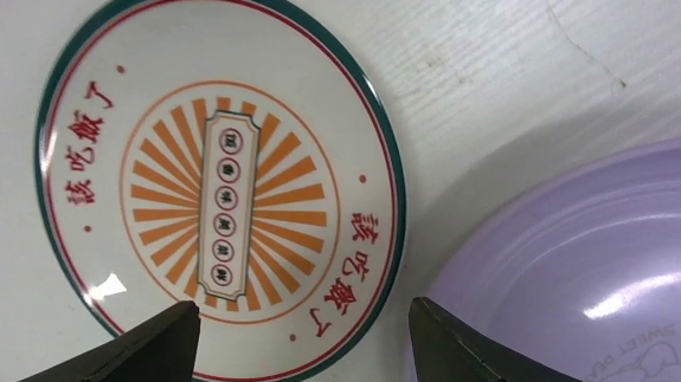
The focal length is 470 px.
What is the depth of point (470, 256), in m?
0.183
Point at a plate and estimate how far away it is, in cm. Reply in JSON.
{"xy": [218, 166], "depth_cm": 20.8}
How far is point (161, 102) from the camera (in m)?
0.207
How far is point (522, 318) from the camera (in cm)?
19.5
